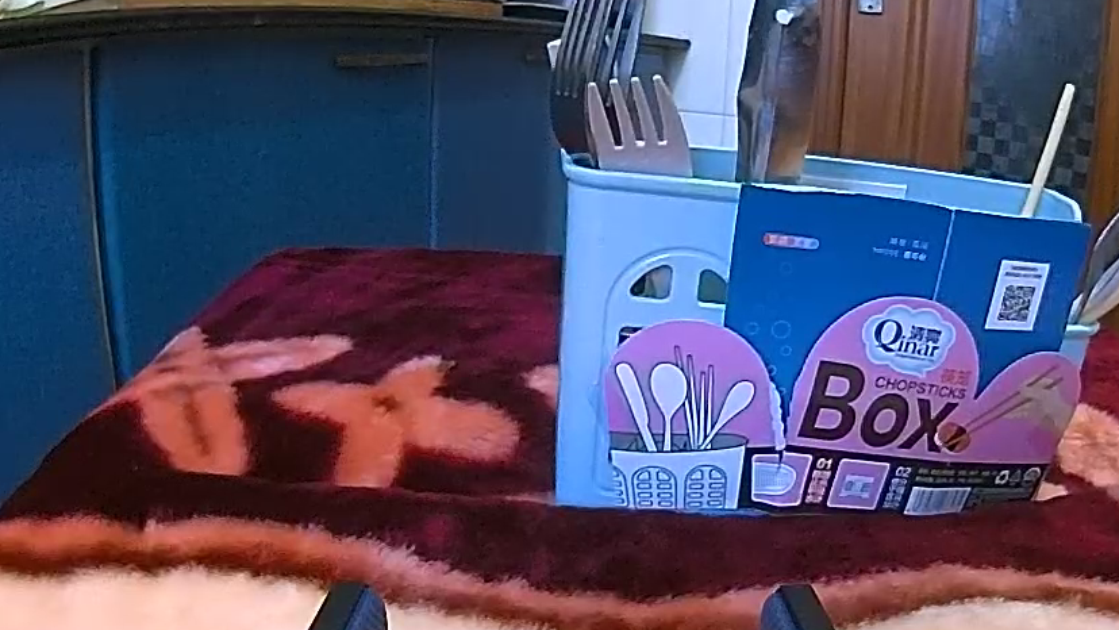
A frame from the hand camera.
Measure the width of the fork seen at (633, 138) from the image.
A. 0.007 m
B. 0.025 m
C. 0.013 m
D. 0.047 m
B. 0.025 m
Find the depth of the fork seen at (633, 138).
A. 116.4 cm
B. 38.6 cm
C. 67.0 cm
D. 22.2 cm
D. 22.2 cm
